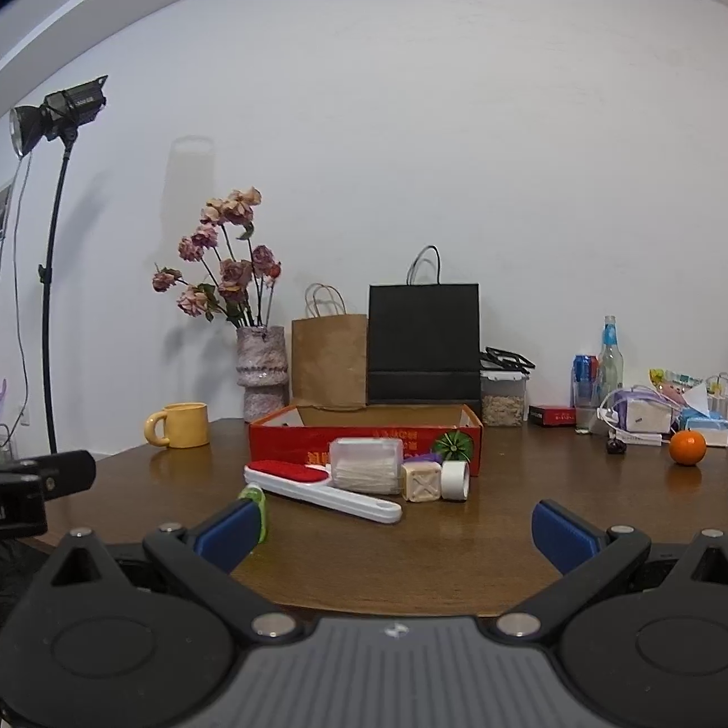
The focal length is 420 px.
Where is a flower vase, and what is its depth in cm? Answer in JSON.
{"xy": [261, 365], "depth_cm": 96.4}
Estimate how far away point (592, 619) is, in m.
0.05
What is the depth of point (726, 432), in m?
0.63
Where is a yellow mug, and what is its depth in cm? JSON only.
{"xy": [187, 418], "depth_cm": 71.9}
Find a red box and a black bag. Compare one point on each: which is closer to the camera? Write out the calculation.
Red box: pixel (292, 433), depth ~ 56.4 cm
Black bag: pixel (423, 330), depth ~ 91.6 cm
Comparison: 56.4 < 91.6
Answer: red box
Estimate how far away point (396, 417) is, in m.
0.78
